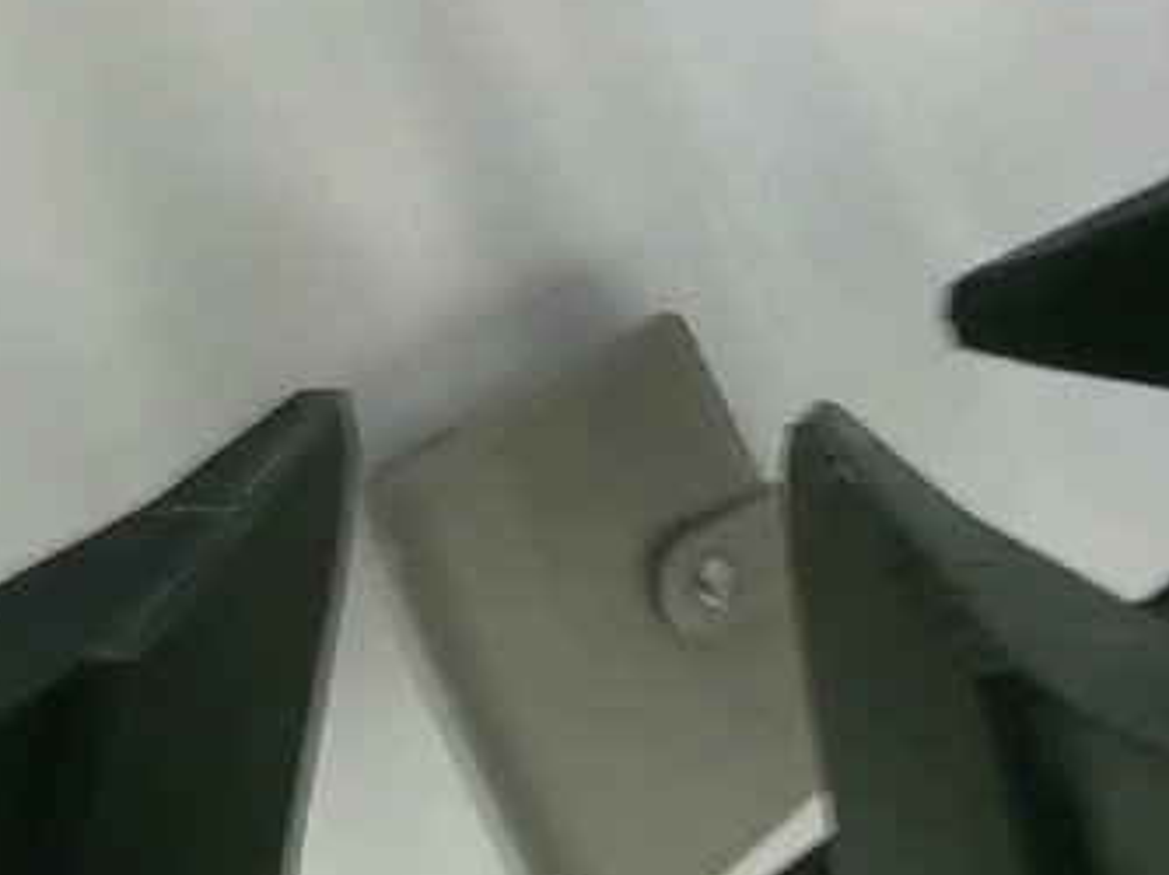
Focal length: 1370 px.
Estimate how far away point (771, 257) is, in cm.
31.9
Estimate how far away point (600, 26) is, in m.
0.308
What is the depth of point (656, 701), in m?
0.271
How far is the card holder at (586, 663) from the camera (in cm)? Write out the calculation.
Real span ≈ 10.4 cm
Opposite edges: (515, 397), (737, 858)
Span in the image = sqrt((737 - 515)^2 + (858 - 397)^2) = 512 px
Depth = focal length * real span / span in the image = 1370 * 10.4 / 512 = 27.8 cm
